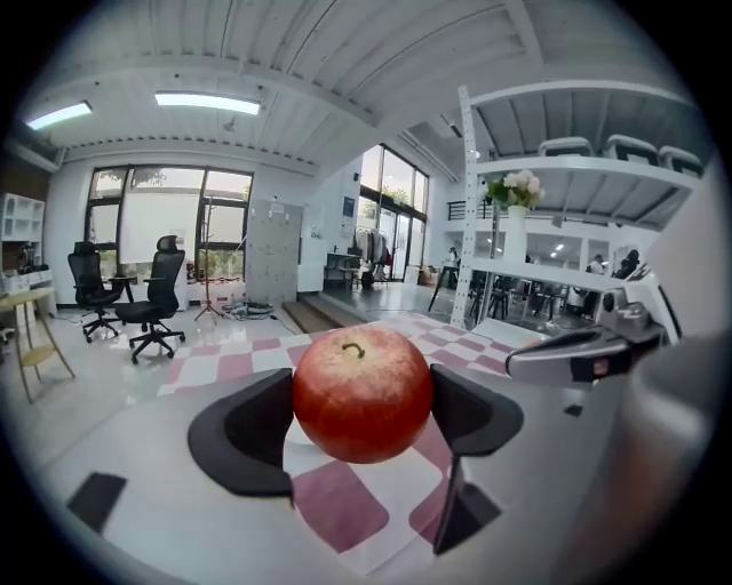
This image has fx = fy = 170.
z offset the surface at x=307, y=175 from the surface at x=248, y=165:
0.71m
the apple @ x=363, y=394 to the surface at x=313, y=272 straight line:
3.31m
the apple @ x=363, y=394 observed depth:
0.08m
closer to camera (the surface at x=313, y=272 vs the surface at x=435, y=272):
The surface at x=313, y=272
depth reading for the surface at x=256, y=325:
2.09m
